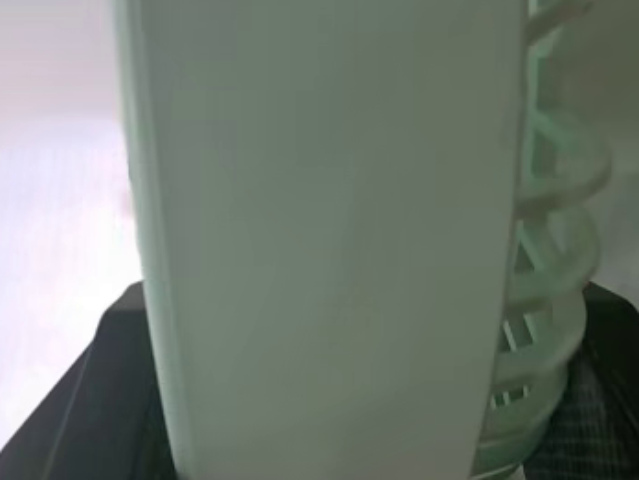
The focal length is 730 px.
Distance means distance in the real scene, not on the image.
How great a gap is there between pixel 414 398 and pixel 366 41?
0.030 meters

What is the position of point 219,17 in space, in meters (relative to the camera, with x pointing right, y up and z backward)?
(-0.007, 0.017, -0.053)

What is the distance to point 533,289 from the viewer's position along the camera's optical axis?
0.201ft

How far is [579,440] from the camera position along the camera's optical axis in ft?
0.230

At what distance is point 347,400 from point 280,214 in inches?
0.68

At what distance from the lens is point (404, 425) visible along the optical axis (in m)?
0.063

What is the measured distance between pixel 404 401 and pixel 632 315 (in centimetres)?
3.2

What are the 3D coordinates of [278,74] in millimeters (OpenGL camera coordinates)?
(-3, 12, -54)

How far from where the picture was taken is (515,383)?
0.212 ft

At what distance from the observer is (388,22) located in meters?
0.054

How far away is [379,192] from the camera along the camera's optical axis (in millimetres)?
56

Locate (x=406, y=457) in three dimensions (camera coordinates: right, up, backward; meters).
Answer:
(0.008, -0.020, -0.065)

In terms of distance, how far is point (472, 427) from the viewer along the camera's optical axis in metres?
0.064

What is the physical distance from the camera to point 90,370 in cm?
6.6

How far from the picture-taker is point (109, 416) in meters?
0.061

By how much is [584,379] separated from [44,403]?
5.0cm
